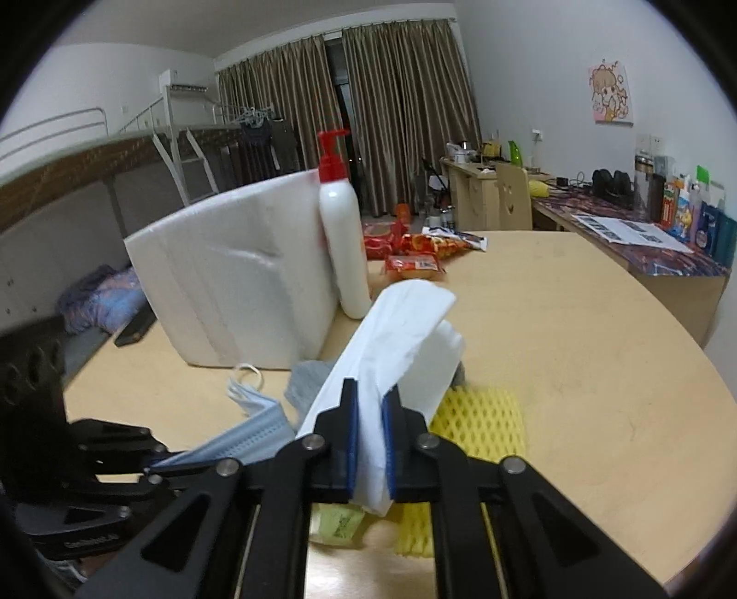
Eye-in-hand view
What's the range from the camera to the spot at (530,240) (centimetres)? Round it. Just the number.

43

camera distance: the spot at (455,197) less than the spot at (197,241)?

No

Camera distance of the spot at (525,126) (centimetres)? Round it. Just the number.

151

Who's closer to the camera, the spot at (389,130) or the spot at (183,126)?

spot at (183,126)

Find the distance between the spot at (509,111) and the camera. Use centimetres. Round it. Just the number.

170

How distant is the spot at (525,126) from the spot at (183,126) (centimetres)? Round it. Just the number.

249

